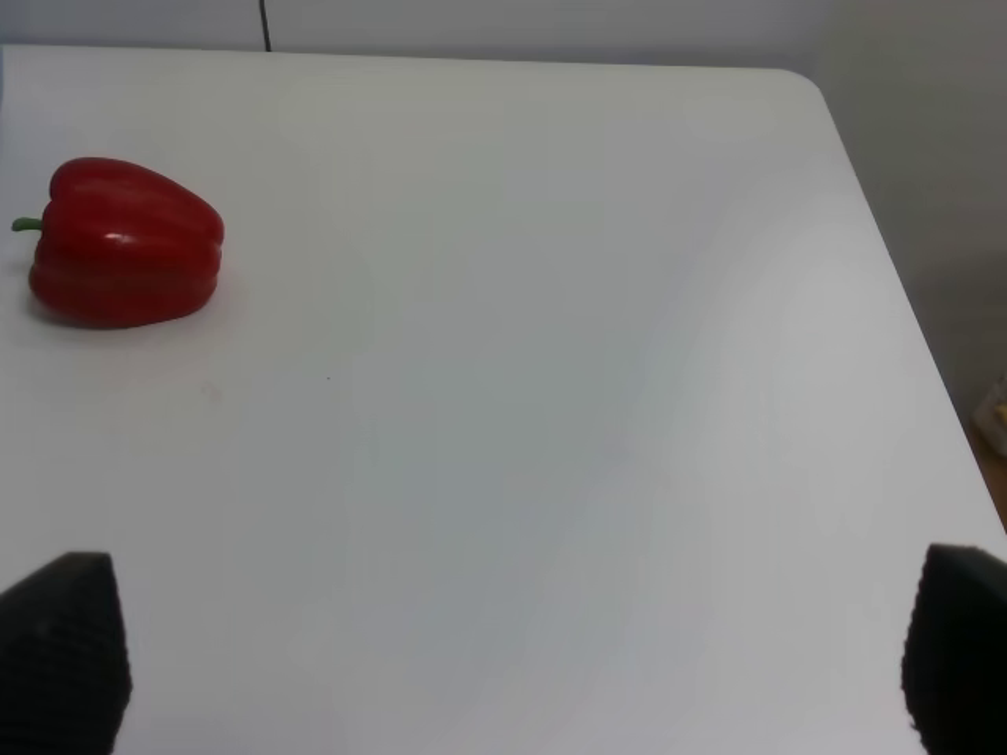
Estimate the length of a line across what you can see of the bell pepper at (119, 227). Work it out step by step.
Physical size ≈ 8.3 cm
Edge pixels: (101, 327), (131, 163)
Apparent size = √((131 - 101)² + (327 - 163)²) = 167 px
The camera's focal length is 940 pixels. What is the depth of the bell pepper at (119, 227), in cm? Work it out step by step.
Depth = focal length × physical size / apparent size = 940 × 8.3 / 167 = 46.7 cm
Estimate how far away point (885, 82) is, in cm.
73.4
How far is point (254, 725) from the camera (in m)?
0.373
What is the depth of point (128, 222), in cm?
45.7
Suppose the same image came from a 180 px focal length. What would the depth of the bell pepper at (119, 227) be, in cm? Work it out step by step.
Depth = focal length × physical size / apparent size = 180 × 8.3 / 167 = 8.9 cm
